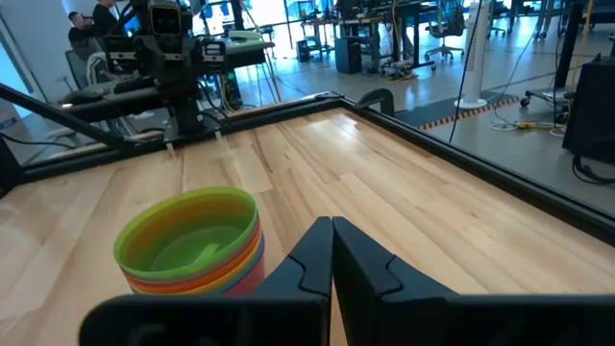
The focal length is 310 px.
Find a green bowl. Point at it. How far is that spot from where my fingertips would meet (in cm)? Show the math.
Where the fingertips would meet: at (335, 228), depth ≈ 10.9 cm
Green bowl: at (184, 236), depth ≈ 31.2 cm
Forward = object depth − fingertip depth = 31.2 − 10.9 = 20.3 cm
Right of the fingertips ≈ -13.1 cm
Down from the fingertips ≈ 4.4 cm
Distance = √(forward² + right² + down²) = √(20.3² + (-13.1)² + 4.4²) = 24.6 cm
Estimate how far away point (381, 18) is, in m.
4.495
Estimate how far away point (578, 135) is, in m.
2.028
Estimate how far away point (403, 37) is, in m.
4.615
